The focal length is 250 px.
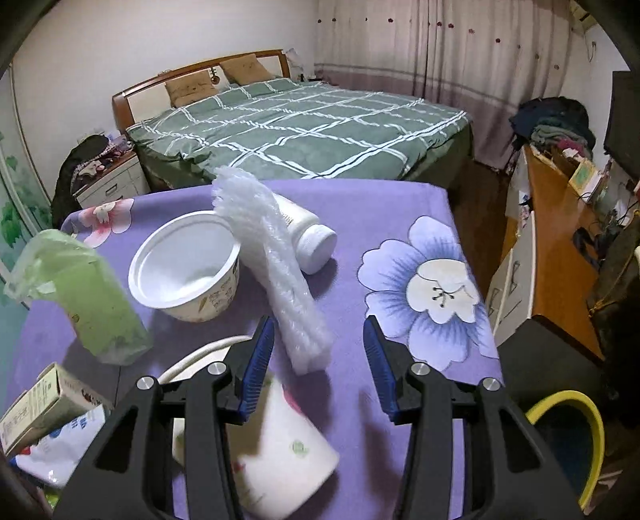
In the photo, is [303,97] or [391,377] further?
[303,97]

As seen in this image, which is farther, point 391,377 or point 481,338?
point 481,338

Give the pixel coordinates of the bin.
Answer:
[584, 420]

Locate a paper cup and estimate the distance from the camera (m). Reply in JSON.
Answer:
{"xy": [280, 452], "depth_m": 0.078}

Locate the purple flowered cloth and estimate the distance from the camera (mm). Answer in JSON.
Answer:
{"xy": [380, 208], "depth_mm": 241}

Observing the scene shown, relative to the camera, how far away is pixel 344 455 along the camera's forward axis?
0.113 meters

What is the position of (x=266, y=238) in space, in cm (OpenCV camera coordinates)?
(-2.8, -1.2, 13.1)

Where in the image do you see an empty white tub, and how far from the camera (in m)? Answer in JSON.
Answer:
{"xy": [188, 266], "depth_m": 0.188}

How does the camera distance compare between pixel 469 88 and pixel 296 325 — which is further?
pixel 469 88

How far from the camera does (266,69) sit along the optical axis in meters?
1.958

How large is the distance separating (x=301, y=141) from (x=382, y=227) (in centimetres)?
77.7

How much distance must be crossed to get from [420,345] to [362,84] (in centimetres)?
321.1

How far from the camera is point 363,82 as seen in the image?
2388 millimetres

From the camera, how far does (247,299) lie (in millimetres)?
192

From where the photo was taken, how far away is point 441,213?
22.8cm

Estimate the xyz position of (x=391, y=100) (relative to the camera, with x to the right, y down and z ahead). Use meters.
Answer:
(0.550, -1.201, 1.481)

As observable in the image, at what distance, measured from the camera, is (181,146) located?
989 mm

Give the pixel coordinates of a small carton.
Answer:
(44, 400)

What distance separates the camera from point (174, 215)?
0.866ft

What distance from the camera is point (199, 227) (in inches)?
7.20

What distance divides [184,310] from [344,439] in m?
0.130

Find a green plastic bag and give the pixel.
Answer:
(92, 296)

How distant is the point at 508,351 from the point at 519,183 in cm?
125.6
